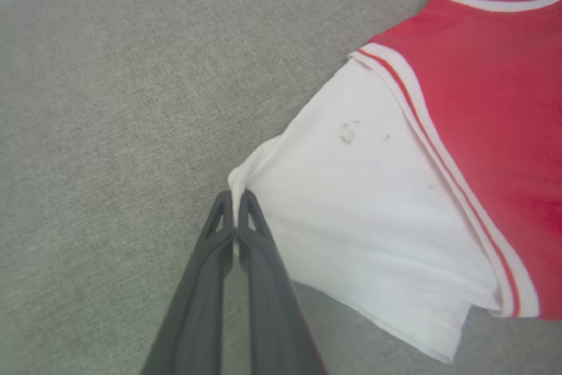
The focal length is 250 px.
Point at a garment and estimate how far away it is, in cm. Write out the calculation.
Pixel: (378, 242)
Opposite edges: (292, 121), (460, 336)
Size in pixels = √((460 - 292)² + (336 - 121)²) = 273 px
Physical size ≈ 13.5 cm
Depth = focal length · physical size / size in pixels = 250 · 13.5 / 273 = 12.4 cm
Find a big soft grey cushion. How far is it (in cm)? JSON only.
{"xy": [98, 103], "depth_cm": 14.6}
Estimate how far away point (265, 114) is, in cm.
14.3
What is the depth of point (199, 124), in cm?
14.1
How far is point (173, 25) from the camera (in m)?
0.162
